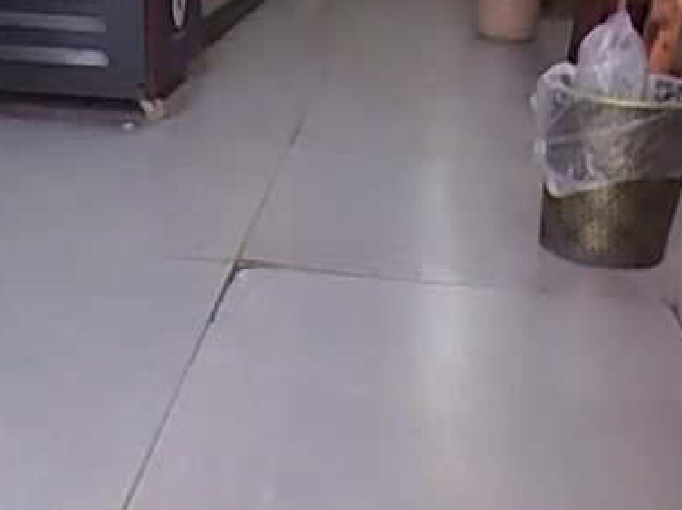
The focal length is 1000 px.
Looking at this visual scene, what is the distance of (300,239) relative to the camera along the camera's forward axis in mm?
1836

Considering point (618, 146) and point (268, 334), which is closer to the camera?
point (268, 334)

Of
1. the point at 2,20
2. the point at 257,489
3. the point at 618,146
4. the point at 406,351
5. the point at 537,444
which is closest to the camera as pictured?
the point at 257,489

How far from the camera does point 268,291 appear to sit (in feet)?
4.314

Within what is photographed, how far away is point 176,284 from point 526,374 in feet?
1.575

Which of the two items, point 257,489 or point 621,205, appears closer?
point 257,489

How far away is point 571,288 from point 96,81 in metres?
1.022

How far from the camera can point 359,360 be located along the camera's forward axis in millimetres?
1221

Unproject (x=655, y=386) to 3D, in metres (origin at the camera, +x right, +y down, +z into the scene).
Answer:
(0.381, 0.159, 1.218)

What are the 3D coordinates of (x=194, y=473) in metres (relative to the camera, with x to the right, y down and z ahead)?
(-0.136, 0.203, 0.930)

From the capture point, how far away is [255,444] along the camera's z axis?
1023 millimetres

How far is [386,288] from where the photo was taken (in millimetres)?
1369

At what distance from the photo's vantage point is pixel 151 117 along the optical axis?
6.639 feet

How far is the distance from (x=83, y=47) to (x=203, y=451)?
46.19 inches

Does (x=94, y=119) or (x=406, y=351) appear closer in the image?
(x=406, y=351)

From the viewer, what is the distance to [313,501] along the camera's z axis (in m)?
0.909

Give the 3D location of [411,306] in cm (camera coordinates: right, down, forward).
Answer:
(9.5, 6.8, 134.1)

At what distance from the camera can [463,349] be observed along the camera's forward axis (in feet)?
4.164

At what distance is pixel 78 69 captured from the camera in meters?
1.935

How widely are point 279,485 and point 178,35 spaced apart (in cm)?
163.8

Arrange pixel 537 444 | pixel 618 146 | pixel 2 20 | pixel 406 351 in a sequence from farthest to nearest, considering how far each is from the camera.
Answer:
pixel 2 20, pixel 618 146, pixel 406 351, pixel 537 444

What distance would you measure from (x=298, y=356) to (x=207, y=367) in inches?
4.63

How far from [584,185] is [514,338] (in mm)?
303
